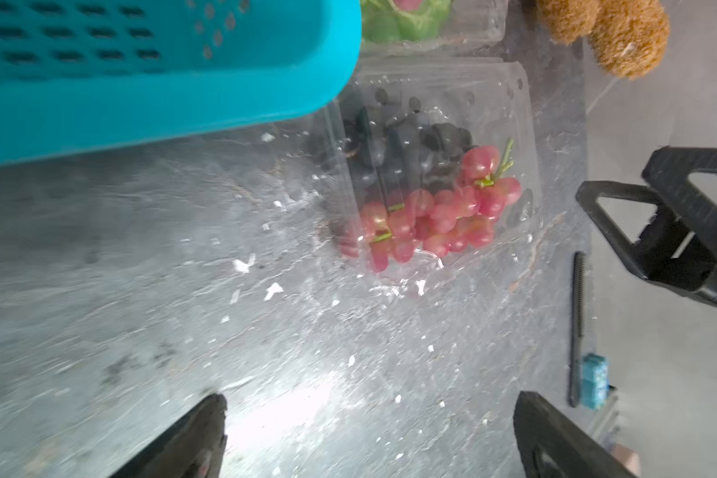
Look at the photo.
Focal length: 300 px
Measured in the wrist cam image, the teal basket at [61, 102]'s vertical distance from the end effector's aim line is 0.085 m up.
The lateral offset of the teal basket from the gripper fingertips is 0.064 m left.
